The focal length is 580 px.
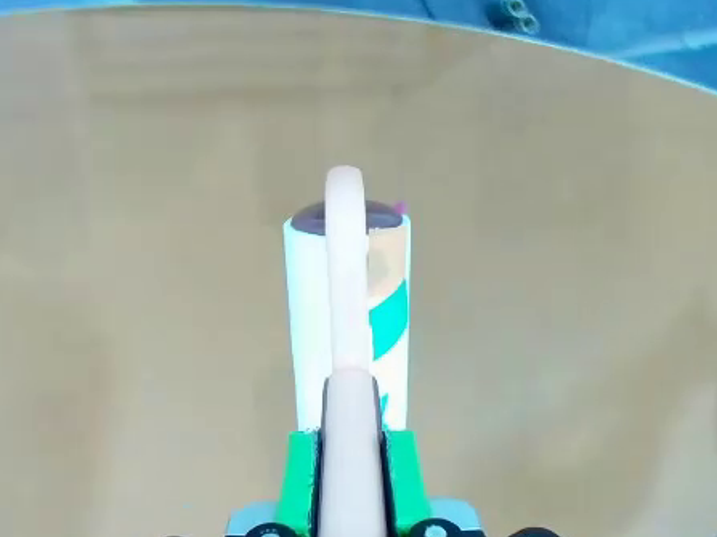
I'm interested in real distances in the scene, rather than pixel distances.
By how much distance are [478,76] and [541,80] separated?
0.062 metres

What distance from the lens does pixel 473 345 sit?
0.462 metres

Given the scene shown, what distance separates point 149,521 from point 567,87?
19.13 inches

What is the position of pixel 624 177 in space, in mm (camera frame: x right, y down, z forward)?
(246, -88, 498)

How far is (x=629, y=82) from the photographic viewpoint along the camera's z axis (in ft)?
1.599

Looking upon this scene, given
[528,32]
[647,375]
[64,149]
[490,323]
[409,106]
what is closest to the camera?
[64,149]

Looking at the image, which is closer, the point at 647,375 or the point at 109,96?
the point at 109,96

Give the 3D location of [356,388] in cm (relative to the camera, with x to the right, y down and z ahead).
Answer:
(0.0, 3.1, 14.7)

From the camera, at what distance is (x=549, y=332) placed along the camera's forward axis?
1.605 ft

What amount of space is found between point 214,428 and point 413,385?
156mm

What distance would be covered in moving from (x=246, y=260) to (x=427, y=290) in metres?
0.140

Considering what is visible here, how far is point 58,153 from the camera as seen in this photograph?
0.331 metres

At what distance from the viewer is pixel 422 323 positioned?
442 mm

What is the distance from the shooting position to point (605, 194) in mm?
492

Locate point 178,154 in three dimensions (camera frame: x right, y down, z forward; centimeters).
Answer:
(-11.5, -7.5, 36.0)

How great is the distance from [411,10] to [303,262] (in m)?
1.259

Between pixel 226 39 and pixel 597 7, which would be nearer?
pixel 226 39

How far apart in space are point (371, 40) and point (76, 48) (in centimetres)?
20.1

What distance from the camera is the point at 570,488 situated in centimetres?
53.2

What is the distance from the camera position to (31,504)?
0.354 m

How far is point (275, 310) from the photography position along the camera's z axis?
1.310 feet

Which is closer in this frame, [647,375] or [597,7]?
[647,375]

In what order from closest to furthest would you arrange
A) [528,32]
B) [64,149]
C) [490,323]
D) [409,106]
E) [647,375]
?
[64,149], [409,106], [490,323], [647,375], [528,32]
